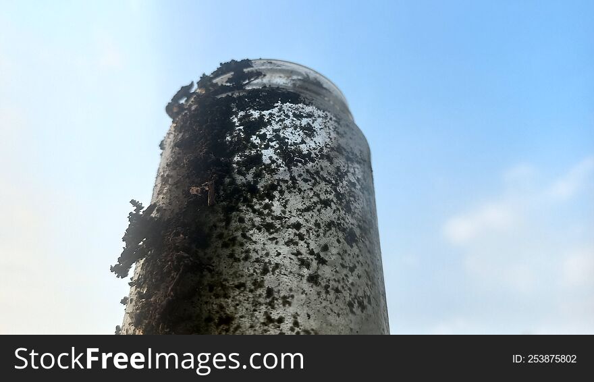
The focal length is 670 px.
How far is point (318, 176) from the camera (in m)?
0.20
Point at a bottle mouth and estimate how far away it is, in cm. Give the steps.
Position in the image: (292, 82)
Endpoints: (212, 79), (343, 95)
Size in the image = √((343 − 212)² + (95 − 79)²) = 132 px
Actual size ≈ 4.6 cm
Distance = focal length × actual size ÷ size in the image = 670 × 4.6 ÷ 132 = 23.3 cm
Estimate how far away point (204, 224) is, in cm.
18.8
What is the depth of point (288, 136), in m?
0.21
